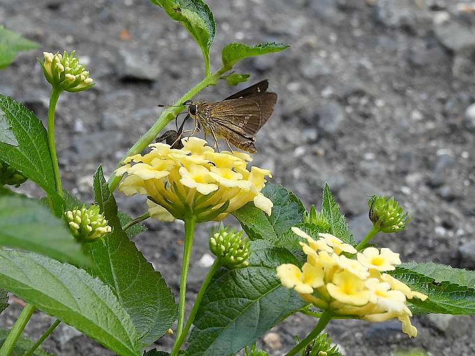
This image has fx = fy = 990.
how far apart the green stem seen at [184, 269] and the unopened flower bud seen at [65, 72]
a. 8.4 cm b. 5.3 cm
b
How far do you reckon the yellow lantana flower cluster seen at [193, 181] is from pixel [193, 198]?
0.8 cm
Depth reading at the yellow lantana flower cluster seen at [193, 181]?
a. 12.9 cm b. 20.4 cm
b
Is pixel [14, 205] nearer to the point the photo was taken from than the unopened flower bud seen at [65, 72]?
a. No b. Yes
b
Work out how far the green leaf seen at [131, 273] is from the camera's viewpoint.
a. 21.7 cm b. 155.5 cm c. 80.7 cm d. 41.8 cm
a
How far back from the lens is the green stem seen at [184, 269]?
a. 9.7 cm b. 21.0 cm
b
